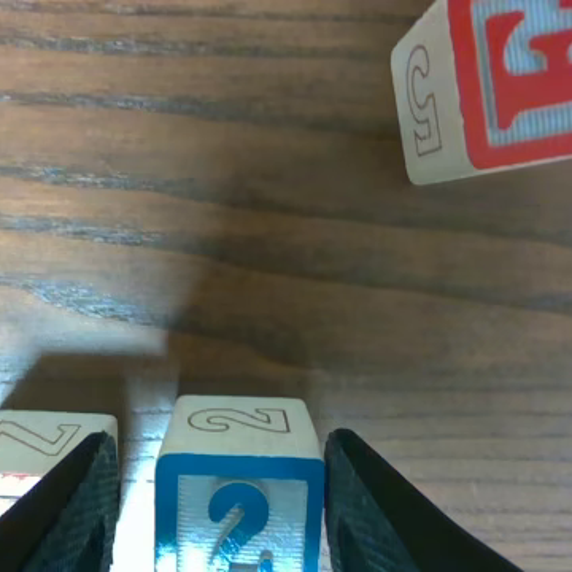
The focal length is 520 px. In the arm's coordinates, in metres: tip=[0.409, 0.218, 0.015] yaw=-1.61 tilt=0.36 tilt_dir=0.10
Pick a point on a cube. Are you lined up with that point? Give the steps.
Cube: at (2, 458)
Spot straight below the gripper: (213, 472)
Offset right in the picture ~ -0.039 m
Offset up in the picture ~ 0.002 m
Picture right, in the arm's axes = (cos(yaw), sin(yaw)) = (cos(-1.61), sin(-1.61)) = (-0.039, -0.999)
Picture up, in the arm's axes = (-sin(yaw), cos(yaw)) = (0.999, -0.039)
Move = offset right * picture right + offset up * picture up = -0.039 * (-0.039, -0.999) + 0.002 * (0.999, -0.039) = (0.004, 0.039) m
Target = tip + move = (0.409, 0.218) + (0.004, 0.039) = (0.413, 0.257) m
Distance to move = sqrt(0.004**2 + 0.039**2) = 0.039 m
Lined up (within 0.02 m)? 0.039 >= 0.02, so no
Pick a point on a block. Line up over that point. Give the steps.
Block: at (525, 73)
Spot straight below the gripper: (213, 472)
Offset right in the picture ~ 0.048 m
Offset up in the picture ~ 0.069 m
Picture right, in the arm's axes = (cos(yaw), sin(yaw)) = (cos(-1.61), sin(-1.61)) = (-0.039, -0.999)
Picture up, in the arm's axes = (-sin(yaw), cos(yaw)) = (0.999, -0.039)
Move = offset right * picture right + offset up * picture up = 0.048 * (-0.039, -0.999) + 0.069 * (0.999, -0.039) = (0.067, -0.051) m
Target = tip + move = (0.409, 0.218) + (0.067, -0.051) = (0.476, 0.167) m
Distance to move = sqrt(0.067**2 + (-0.051)**2) = 0.084 m
Already lined up (within 0.02 m)? 0.084 >= 0.02, so no
